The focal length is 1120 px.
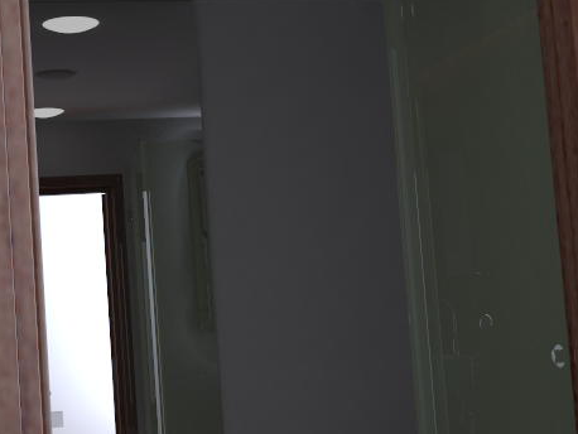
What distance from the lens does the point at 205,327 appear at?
3977 mm

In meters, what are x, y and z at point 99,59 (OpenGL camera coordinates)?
(-0.68, 0.56, -3.96)

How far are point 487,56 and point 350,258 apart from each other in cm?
223

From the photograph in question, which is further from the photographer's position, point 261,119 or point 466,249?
point 261,119

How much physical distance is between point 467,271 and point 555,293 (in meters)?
0.32

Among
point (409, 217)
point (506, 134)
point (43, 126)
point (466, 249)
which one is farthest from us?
point (43, 126)

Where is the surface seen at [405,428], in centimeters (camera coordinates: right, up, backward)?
(43, -78, -417)

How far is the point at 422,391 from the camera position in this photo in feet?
7.53

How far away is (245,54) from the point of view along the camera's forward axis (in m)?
4.13

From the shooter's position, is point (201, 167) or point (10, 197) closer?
point (10, 197)

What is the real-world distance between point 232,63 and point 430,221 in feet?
6.58

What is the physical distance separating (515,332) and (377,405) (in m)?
2.27

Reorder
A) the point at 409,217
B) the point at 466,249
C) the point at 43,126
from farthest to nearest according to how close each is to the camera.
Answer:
the point at 43,126 → the point at 409,217 → the point at 466,249

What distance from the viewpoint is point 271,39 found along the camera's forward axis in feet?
13.7

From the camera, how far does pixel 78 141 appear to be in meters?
3.92

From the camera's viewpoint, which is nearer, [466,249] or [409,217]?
[466,249]

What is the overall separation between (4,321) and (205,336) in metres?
2.78

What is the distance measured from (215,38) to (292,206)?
0.68 meters

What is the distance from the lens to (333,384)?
13.5 ft

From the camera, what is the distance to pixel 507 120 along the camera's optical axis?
1.92 metres

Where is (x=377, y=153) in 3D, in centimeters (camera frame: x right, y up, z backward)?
(33, 24, -423)

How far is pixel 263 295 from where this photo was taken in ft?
13.3

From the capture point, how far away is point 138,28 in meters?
4.01
